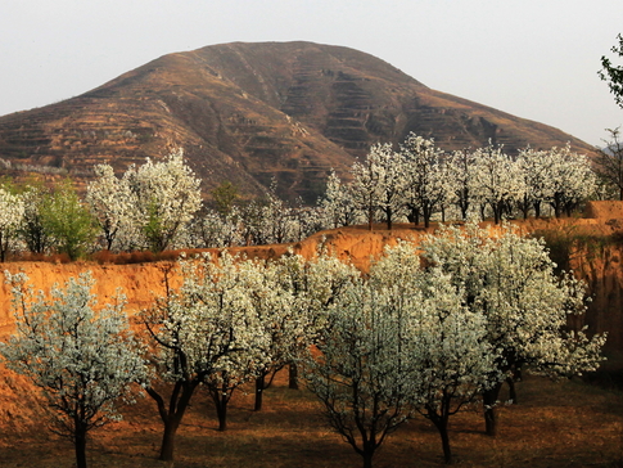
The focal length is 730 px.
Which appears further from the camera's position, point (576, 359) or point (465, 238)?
point (465, 238)

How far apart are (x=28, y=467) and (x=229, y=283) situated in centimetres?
1020

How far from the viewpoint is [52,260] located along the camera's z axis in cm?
4742

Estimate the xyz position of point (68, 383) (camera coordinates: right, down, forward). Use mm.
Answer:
(-7897, 4873, 23332)

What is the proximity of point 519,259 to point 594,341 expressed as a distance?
534cm

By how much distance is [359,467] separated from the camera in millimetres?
28052

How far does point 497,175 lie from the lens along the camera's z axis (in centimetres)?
7329

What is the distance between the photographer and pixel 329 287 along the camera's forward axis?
3983 cm

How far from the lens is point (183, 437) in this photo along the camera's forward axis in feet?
106

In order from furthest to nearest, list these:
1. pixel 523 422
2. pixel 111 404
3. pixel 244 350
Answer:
pixel 523 422 → pixel 244 350 → pixel 111 404

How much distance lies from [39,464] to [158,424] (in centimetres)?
835

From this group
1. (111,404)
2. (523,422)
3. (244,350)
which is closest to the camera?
(111,404)

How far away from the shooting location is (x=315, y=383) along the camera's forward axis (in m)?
24.7

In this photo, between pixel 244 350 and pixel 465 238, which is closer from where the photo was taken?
pixel 244 350

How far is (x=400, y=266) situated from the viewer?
129 ft

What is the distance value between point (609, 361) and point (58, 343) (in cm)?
3830

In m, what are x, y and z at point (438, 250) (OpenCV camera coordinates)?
(6.20, 0.76, 37.16)

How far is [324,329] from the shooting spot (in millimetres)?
35448

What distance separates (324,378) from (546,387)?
2181cm

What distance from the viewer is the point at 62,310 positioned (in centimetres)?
2347

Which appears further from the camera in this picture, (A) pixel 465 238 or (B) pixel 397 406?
(A) pixel 465 238

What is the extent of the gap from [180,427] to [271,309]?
6902 mm

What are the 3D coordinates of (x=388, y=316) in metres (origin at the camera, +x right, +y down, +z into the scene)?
(2.57, 2.80, 25.57)
